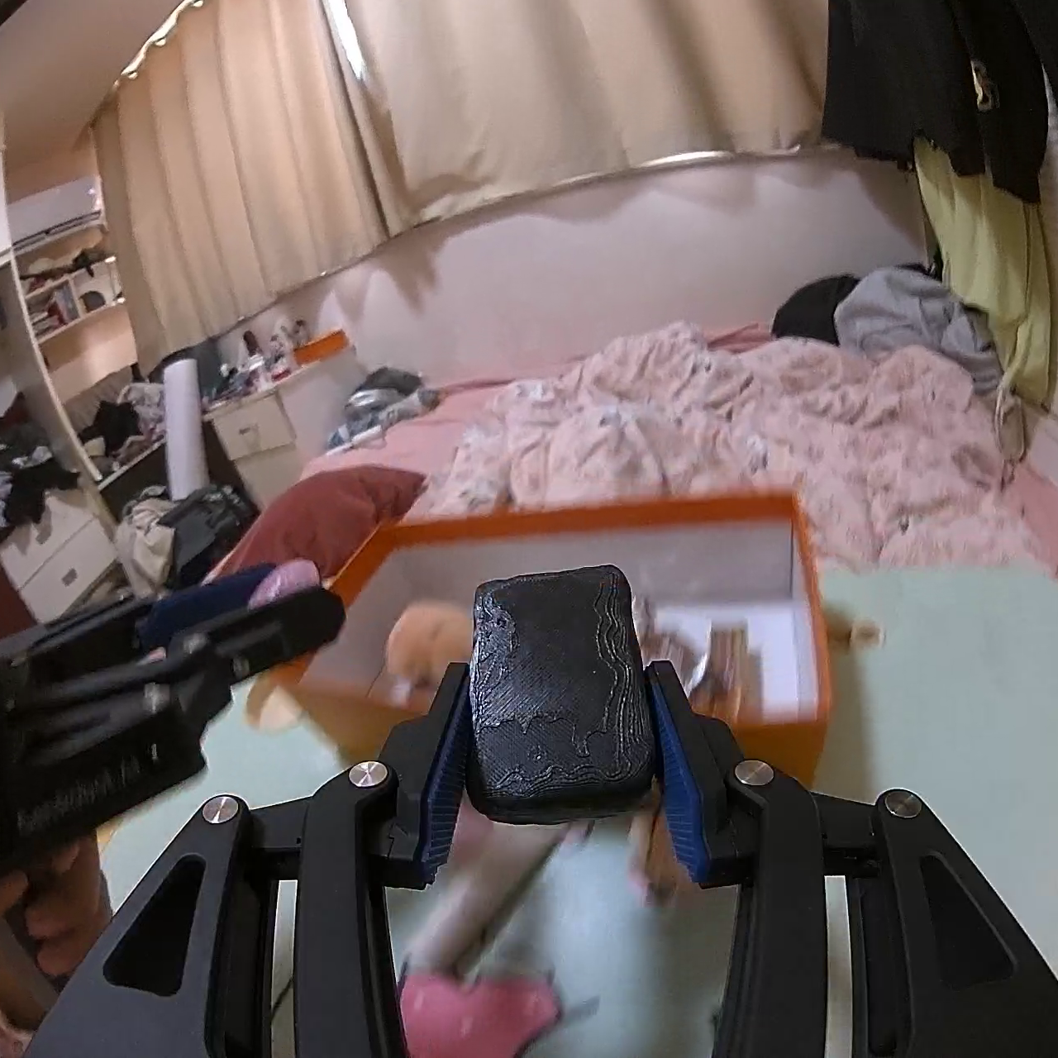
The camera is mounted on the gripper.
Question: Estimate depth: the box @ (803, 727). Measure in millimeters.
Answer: 131

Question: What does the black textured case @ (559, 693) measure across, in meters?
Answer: 0.037

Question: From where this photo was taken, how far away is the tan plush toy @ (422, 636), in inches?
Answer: 10.3

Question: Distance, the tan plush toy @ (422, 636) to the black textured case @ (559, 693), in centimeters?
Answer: 17.8

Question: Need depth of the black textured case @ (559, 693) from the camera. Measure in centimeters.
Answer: 10.2

